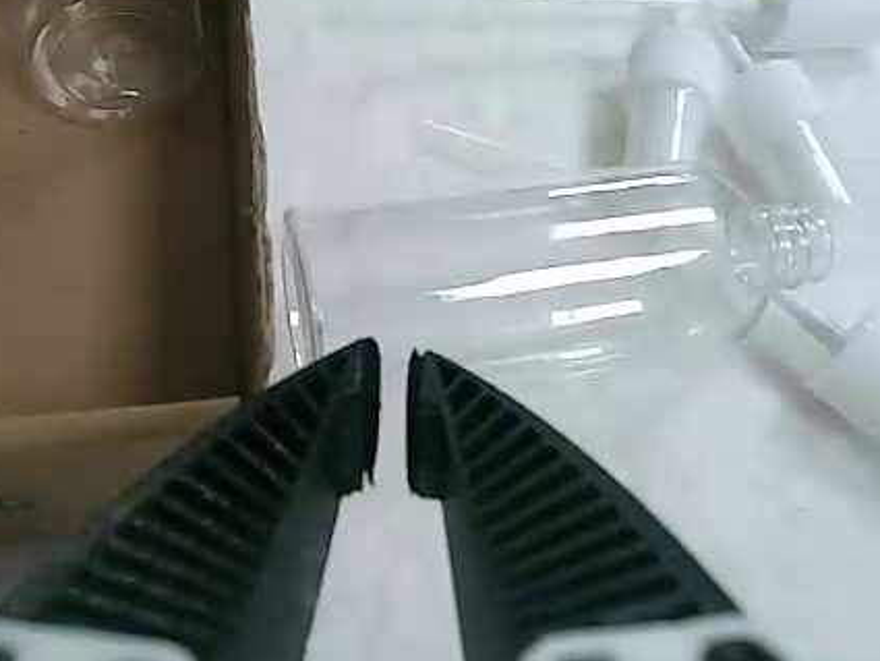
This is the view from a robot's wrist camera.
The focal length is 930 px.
how big is the bottle seen at x=638, y=272 lengthwise
(A) 22.8cm (B) 39.2cm (C) 13.2cm
=> (C)
